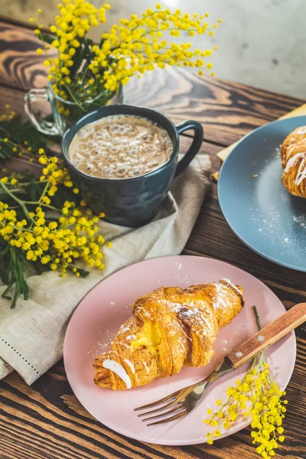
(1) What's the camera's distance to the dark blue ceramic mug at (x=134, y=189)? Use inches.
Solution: 28.4in.
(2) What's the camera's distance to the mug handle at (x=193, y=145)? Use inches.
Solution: 30.9in.
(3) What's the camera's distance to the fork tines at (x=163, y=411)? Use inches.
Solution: 25.5in.
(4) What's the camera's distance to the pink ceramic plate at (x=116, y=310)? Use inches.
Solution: 28.0in.
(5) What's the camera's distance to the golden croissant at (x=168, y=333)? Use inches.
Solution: 25.5in.
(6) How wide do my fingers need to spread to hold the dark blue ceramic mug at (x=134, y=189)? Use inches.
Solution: 4.2in.
